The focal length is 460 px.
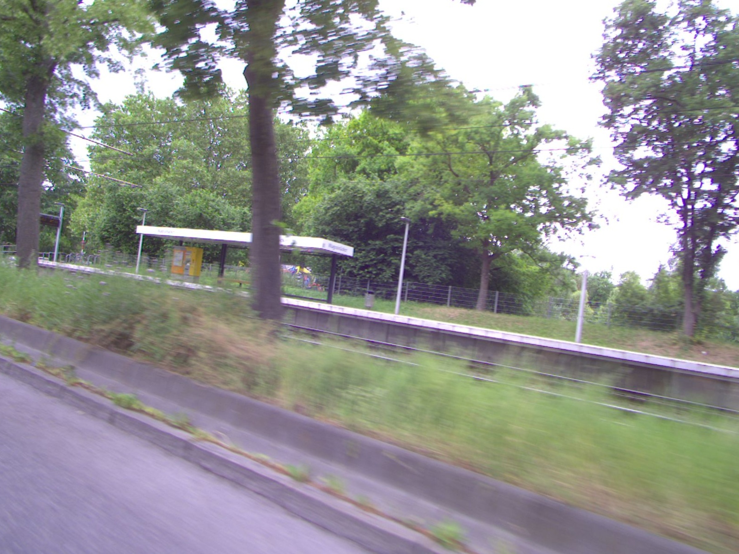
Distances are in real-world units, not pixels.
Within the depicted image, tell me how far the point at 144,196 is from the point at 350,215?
18.6 m

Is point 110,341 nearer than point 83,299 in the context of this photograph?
Yes

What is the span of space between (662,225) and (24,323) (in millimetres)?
19281

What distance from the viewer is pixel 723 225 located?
15.4m

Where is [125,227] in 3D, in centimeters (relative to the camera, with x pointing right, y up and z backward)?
(-1879, 365, -3591)

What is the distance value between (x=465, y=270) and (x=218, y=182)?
25632 mm

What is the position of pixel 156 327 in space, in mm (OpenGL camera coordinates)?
(-2273, -516, -4940)

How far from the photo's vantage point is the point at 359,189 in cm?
2475

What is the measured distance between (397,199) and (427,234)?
3.25m

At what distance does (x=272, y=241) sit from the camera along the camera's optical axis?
6.63 metres

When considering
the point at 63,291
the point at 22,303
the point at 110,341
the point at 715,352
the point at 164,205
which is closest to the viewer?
the point at 110,341

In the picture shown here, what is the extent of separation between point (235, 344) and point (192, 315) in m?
0.96

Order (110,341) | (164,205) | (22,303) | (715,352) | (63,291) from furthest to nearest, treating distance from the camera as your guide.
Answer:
(164,205)
(715,352)
(22,303)
(63,291)
(110,341)

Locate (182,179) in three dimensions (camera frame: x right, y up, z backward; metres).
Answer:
(-16.62, 8.30, -41.31)

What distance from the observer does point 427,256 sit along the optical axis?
82.8 ft

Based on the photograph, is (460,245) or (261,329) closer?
(261,329)

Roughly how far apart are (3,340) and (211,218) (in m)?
28.0

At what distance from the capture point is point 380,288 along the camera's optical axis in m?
26.1

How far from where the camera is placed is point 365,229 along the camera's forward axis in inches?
1012

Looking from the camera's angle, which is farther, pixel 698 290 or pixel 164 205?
pixel 164 205

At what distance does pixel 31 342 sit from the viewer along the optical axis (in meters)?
5.97

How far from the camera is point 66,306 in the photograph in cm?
602

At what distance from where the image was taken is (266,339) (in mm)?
6188
